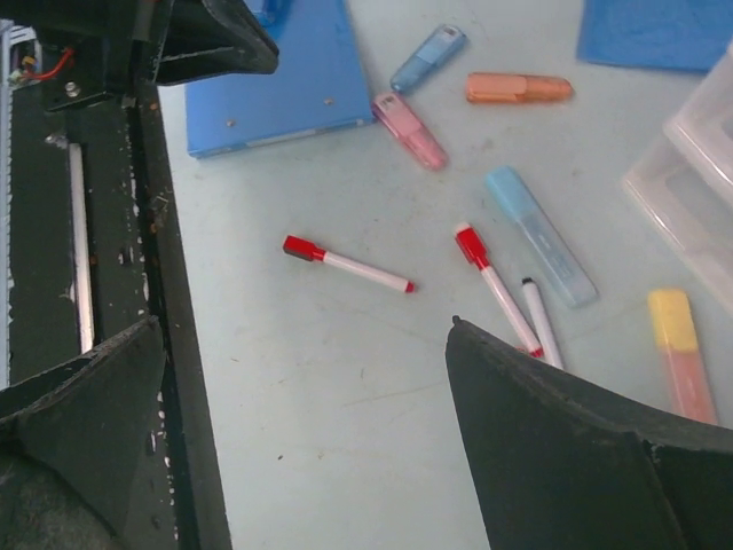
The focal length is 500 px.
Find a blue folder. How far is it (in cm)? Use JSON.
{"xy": [249, 109], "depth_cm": 43.9}
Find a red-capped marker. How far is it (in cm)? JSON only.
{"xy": [302, 249], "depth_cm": 38.3}
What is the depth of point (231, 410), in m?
0.357
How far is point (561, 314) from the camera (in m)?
0.350
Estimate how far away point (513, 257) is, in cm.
37.0
